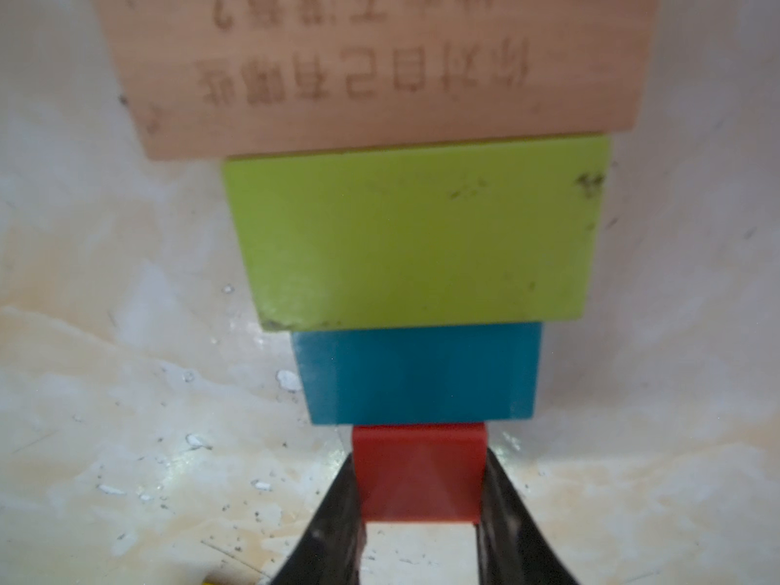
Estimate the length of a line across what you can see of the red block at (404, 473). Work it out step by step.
True span: about 3.0 cm
Opposite edges: (355, 473), (484, 473)
Span in the image = 484 - 355 = 129 px
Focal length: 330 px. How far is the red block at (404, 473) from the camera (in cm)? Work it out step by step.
Distance = focal length * true span / span in the image = 330 * 3.0 / 129 = 7.7 cm
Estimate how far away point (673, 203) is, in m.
0.067
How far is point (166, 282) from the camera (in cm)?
7.6
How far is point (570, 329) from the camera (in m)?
0.079
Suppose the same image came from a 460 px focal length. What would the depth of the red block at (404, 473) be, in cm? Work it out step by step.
Distance = focal length * true span / span in the image = 460 * 3.0 / 129 = 10.7 cm
